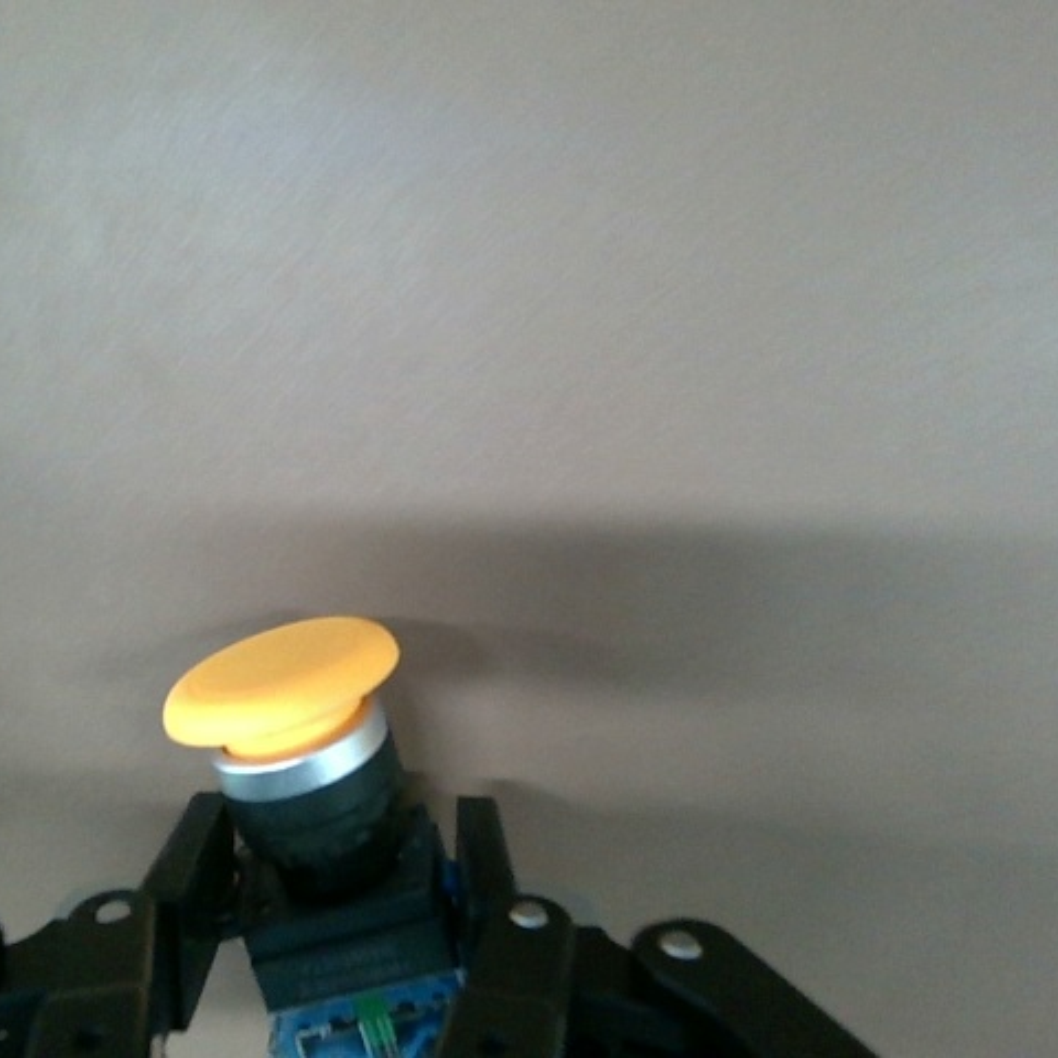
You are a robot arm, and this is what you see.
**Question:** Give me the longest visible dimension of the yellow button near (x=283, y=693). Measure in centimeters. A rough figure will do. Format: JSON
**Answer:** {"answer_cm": 4}

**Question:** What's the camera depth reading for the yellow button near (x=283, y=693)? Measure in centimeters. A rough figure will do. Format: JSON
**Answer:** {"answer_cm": 13}

